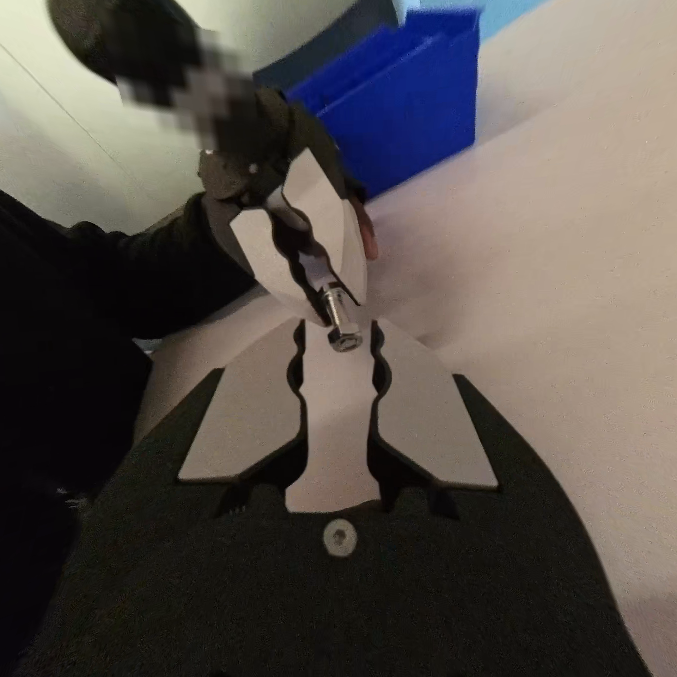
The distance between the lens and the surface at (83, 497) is 21.6 centimeters.
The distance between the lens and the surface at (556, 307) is 17.1 centimeters.
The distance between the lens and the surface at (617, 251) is 17.4 centimeters.
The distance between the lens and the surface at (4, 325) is 20.1 centimeters.
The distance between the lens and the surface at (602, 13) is 34.1 centimeters.
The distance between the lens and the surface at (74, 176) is 107.5 centimeters.
